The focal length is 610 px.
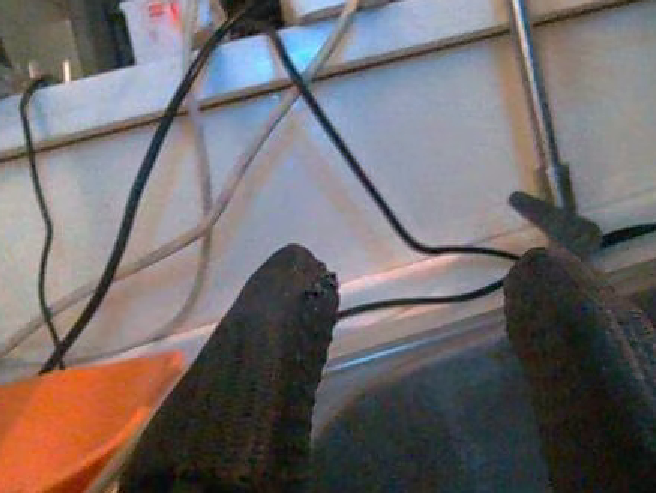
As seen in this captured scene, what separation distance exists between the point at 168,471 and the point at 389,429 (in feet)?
1.085

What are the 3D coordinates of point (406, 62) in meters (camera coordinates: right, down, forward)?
(0.060, -0.141, 0.459)

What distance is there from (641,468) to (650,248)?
0.465 meters

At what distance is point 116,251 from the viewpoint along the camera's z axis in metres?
0.388

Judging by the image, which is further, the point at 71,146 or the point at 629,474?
the point at 71,146

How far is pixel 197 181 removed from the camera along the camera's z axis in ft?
1.468

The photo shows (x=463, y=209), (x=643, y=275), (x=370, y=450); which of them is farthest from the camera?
(x=463, y=209)

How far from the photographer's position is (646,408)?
0.061m

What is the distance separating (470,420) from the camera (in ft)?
1.306

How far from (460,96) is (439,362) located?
207mm

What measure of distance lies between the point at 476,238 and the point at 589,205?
0.108m

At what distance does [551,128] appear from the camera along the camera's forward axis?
426 mm

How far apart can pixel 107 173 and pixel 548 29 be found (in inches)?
14.11

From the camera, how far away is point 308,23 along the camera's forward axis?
427mm

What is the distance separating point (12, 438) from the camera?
0.335 metres

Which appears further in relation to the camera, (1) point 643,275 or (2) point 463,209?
(2) point 463,209

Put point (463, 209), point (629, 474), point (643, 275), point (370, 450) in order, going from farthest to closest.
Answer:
1. point (463, 209)
2. point (643, 275)
3. point (370, 450)
4. point (629, 474)

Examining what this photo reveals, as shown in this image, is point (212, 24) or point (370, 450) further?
point (212, 24)

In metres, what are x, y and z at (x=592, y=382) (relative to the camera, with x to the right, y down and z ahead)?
(0.031, 0.016, 0.069)

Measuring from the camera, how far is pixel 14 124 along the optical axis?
0.427 metres

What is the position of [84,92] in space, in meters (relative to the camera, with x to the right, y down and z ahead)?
(-0.168, -0.107, 0.429)

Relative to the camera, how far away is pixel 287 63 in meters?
0.378

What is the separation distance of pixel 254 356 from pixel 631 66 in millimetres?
514
